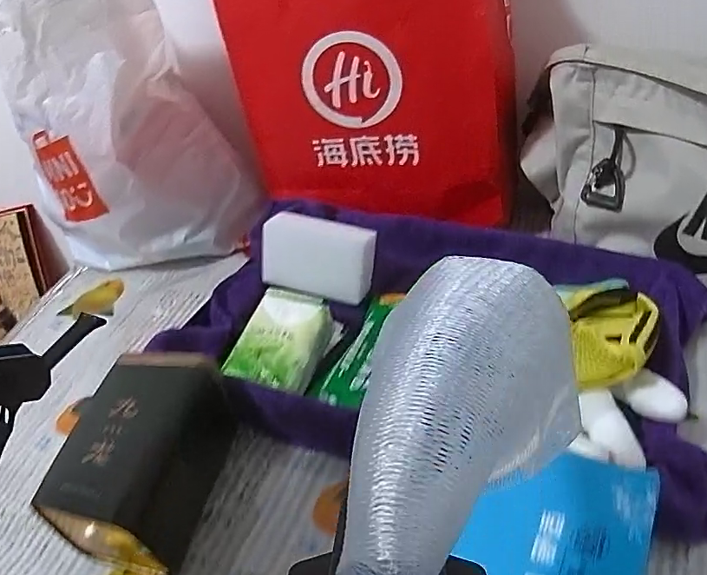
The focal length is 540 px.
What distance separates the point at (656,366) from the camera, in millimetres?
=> 286
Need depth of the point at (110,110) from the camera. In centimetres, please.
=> 41.7
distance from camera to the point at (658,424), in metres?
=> 0.242
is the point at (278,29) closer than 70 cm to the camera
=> Yes
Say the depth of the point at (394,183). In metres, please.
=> 0.462
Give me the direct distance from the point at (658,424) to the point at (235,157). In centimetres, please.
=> 44.7
